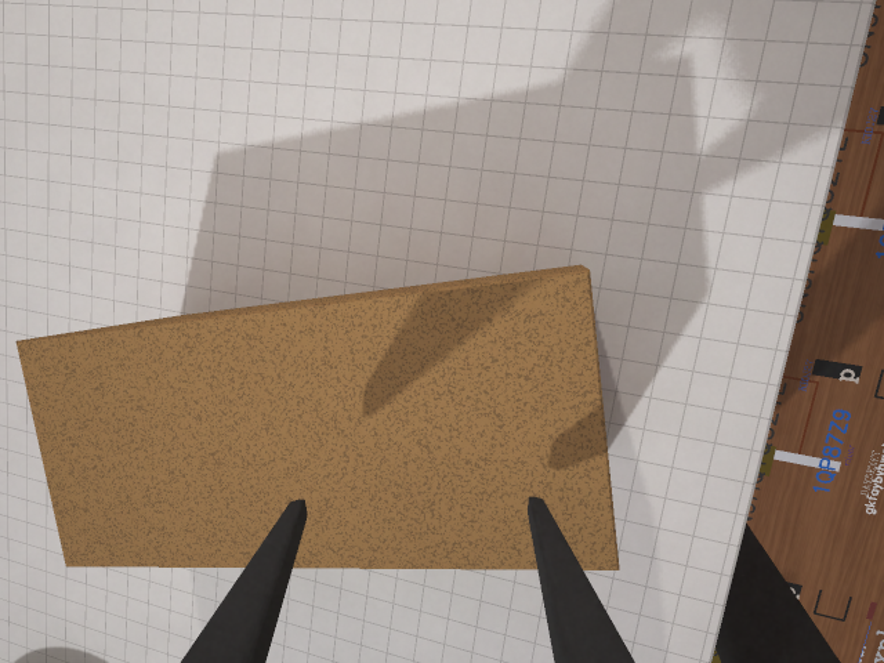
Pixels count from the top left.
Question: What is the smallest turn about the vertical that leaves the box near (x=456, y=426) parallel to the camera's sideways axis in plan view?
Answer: 8°

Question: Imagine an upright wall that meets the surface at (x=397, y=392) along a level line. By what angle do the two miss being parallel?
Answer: 90°

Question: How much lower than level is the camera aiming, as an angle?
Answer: 75°

